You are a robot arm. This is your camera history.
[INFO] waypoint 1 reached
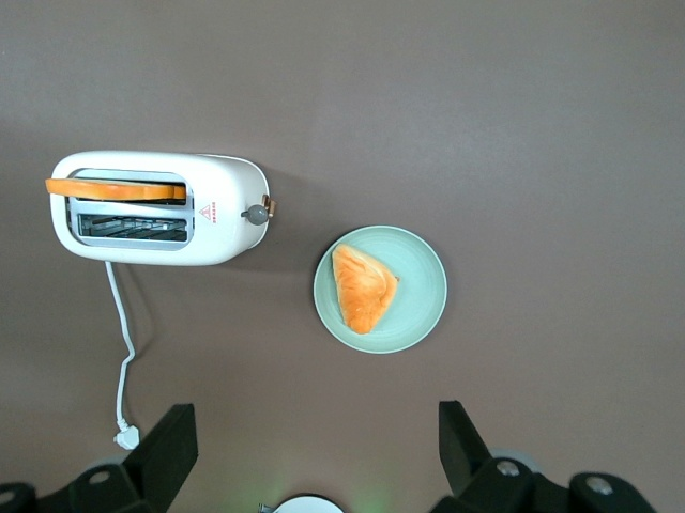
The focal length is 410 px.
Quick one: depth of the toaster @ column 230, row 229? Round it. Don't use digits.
forty-seven centimetres

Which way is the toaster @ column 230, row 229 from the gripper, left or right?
left

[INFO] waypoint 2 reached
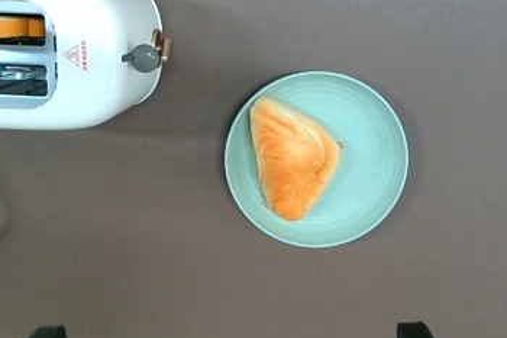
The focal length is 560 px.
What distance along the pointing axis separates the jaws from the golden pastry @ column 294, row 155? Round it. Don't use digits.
forty-three centimetres

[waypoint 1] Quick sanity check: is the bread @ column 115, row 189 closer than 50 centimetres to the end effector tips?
yes

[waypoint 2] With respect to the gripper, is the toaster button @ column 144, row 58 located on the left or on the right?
left

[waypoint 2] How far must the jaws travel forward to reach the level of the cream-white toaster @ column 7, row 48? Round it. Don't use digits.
thirty-one centimetres

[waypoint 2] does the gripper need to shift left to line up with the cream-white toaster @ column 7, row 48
yes

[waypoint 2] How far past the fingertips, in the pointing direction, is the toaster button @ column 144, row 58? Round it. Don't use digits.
thirty-three centimetres

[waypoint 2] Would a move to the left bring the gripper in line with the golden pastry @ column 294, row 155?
no

